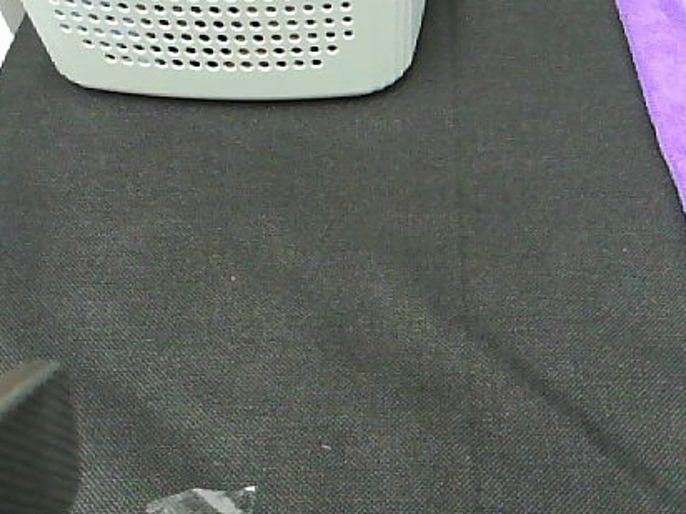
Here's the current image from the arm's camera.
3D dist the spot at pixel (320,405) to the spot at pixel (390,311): 5.9 cm
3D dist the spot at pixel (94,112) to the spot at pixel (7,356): 16.8 cm
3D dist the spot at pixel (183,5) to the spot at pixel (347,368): 21.7 cm
